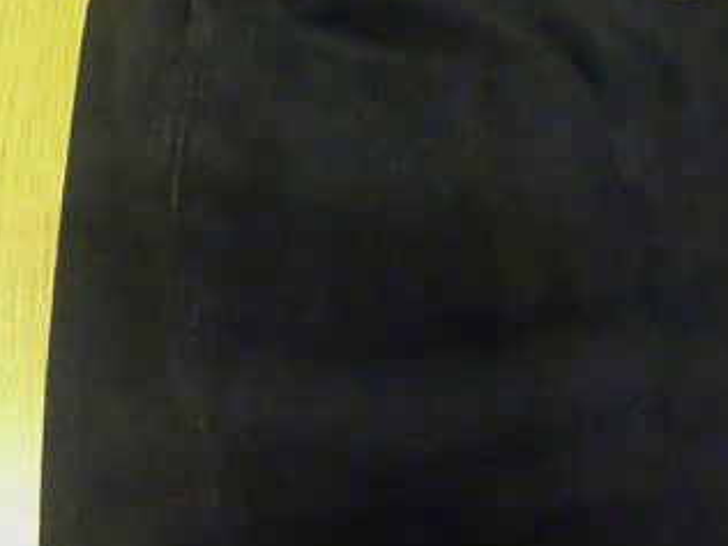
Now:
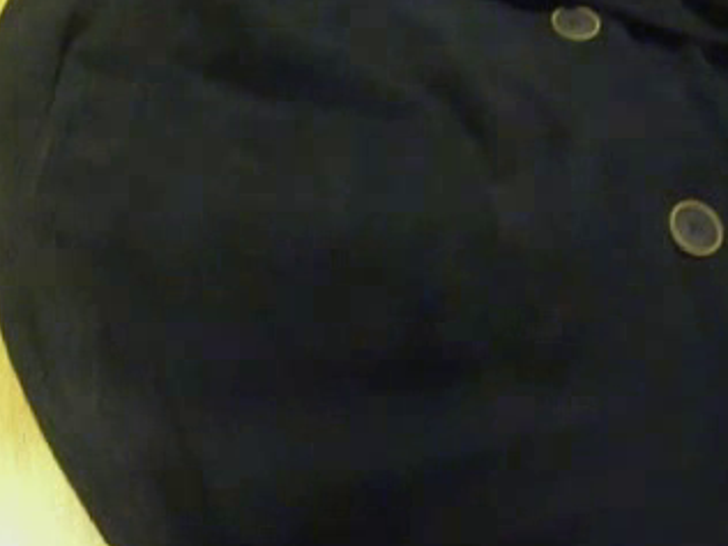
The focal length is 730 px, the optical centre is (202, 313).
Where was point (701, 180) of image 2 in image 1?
out of view
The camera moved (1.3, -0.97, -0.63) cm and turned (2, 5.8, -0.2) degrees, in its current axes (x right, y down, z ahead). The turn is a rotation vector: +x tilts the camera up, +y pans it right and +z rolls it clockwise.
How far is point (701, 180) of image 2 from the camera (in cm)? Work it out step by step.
Match in image 1: out of view, so can't triangulate
Depth: about 20.3 cm
